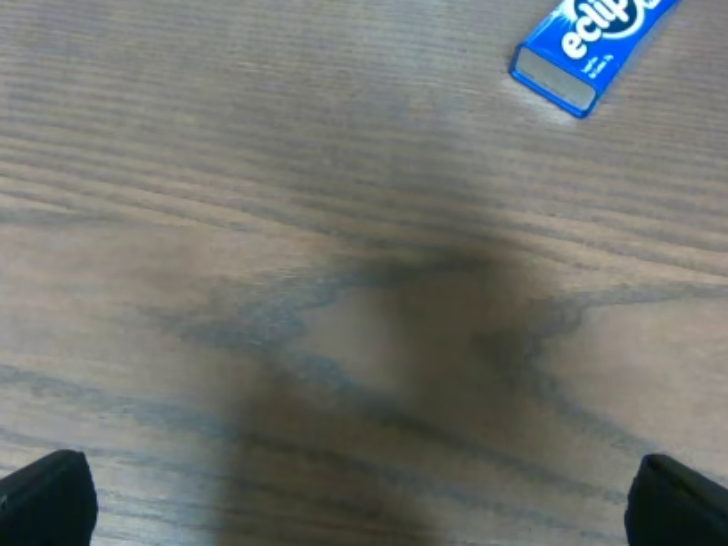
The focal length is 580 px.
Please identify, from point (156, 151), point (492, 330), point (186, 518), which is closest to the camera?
point (186, 518)

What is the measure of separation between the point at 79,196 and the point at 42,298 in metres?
0.043

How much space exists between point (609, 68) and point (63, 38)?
23.3cm

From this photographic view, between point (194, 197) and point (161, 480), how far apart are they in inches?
4.14

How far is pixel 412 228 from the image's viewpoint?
22.3 cm

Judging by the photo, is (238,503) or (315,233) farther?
(315,233)

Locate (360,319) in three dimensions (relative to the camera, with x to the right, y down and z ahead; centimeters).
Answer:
(-0.1, 1.7, 20.9)

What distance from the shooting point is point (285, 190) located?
0.229 meters

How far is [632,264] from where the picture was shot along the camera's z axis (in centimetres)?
21.8

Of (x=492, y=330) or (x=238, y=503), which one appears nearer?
(x=238, y=503)

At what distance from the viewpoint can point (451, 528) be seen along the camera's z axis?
18.4 cm

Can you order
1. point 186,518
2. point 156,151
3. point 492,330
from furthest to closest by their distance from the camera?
point 156,151 > point 492,330 > point 186,518

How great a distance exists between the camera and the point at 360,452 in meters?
0.192

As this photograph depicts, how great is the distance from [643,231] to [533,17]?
11.2 cm

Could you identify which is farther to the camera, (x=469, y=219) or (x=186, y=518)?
(x=469, y=219)

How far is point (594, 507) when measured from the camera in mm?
187

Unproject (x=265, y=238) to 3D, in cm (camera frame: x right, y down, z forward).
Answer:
(-3.7, -1.3, 22.1)

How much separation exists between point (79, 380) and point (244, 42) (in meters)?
0.157

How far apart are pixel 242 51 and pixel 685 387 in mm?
221

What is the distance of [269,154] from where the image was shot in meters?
0.235

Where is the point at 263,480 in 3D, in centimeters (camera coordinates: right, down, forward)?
(-3.3, 6.8, 18.9)

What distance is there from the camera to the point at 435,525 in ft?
0.605

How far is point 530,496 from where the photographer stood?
0.188 meters
